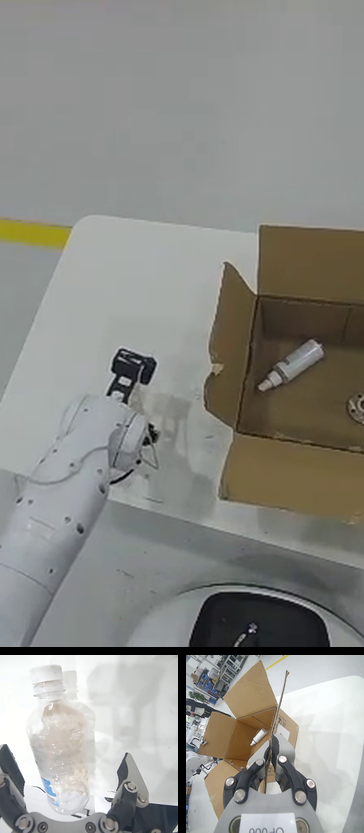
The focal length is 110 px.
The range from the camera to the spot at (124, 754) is 17.5 cm.
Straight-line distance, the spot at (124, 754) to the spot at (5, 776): 15.2 cm.
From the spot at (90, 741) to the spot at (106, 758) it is 3.8 cm.
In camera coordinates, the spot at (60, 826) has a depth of 5.5 cm.
